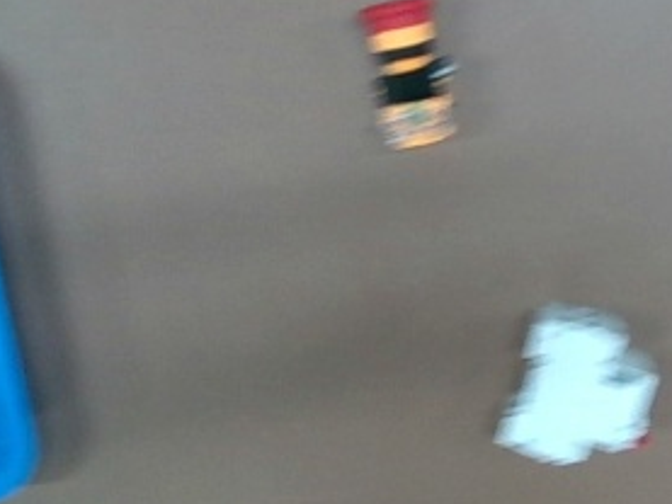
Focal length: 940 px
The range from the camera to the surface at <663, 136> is 48.6 centimeters.
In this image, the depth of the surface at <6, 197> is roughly 58.2 centimeters.
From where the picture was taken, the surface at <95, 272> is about 58.1 centimeters away.
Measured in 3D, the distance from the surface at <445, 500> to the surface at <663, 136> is 25.0 centimeters.
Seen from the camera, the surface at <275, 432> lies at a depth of 58.0 centimeters.
